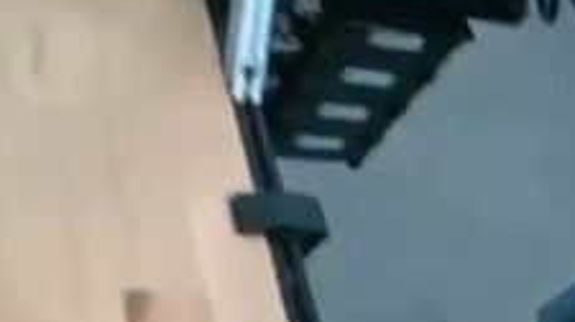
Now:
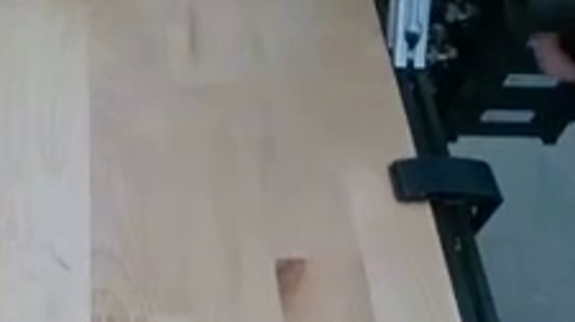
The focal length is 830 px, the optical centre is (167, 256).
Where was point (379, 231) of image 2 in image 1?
[220, 263]
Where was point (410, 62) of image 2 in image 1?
[247, 96]
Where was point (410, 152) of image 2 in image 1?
[248, 185]
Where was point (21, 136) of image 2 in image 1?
out of view
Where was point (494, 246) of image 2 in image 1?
hidden
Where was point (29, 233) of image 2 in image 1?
out of view
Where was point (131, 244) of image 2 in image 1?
out of view
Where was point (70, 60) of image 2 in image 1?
out of view
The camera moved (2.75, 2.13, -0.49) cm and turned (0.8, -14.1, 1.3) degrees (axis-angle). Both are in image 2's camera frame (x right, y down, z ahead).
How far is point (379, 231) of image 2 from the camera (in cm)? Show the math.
Match in image 1: (220, 263)
Lens distortion: small
Corrected for the turn = (220, 263) rotated by (-0.8, 14.1, -1.3) degrees = (433, 272)
Parallax in x = 433 − 379 = 54 px
Pixels from centre = 433 − 167 = 266 px
Depth = (focal length × move right − pixels from centre × move ahead) ÷ parallax = (830 × 2.75 − 266 × (-0.49)) ÷ 54 = (2282.5 − (-130.34)) ÷ 54 = 2412.84 ÷ 54 = 44.7 cm
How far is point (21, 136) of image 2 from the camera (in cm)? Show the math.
Match in image 1: out of view, so can't triangulate
Estimated depth ≈ 45.7 cm
